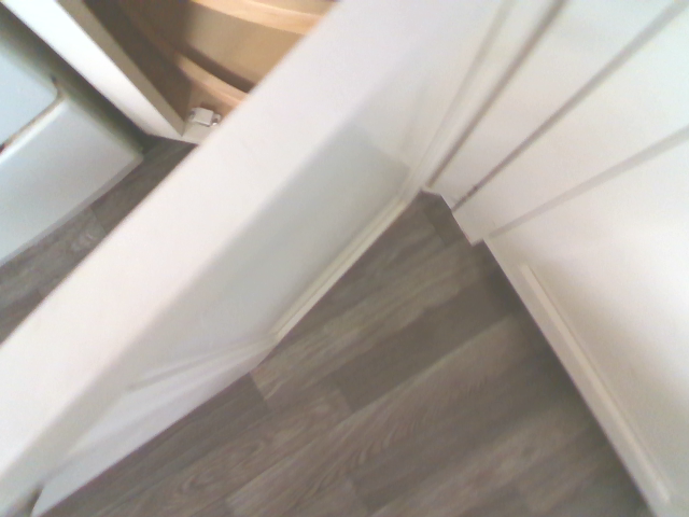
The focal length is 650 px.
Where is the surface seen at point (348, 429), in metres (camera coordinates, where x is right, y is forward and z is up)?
(0.003, 0.933, -0.251)

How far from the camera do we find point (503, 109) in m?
0.574

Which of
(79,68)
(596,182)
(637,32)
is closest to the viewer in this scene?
(637,32)

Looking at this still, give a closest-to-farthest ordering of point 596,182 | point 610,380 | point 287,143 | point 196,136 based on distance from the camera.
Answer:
1. point 287,143
2. point 596,182
3. point 610,380
4. point 196,136

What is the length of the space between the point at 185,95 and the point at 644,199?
603 mm

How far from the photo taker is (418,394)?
3.070 feet

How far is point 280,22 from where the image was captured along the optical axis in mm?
521

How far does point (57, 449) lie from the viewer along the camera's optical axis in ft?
0.560

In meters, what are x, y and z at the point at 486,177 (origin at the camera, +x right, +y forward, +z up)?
(0.158, 0.736, 0.086)

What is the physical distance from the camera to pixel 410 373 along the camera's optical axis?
938mm

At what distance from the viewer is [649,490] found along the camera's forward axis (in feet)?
2.764

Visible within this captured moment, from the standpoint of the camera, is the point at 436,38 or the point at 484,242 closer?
the point at 436,38

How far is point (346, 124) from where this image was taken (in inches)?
6.17

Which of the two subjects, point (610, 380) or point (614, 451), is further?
point (614, 451)

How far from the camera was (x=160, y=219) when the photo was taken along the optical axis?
15.1 cm

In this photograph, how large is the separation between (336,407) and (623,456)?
15.09 inches

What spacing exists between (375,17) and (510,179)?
1.776 ft

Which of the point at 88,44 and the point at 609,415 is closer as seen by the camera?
the point at 88,44

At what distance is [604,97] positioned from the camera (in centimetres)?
44.5

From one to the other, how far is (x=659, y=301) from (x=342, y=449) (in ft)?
1.714

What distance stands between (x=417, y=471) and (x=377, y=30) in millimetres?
856

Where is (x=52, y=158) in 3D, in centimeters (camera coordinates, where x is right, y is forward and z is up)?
(-31.9, 71.5, 10.2)

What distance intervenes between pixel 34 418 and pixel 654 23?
0.361 m
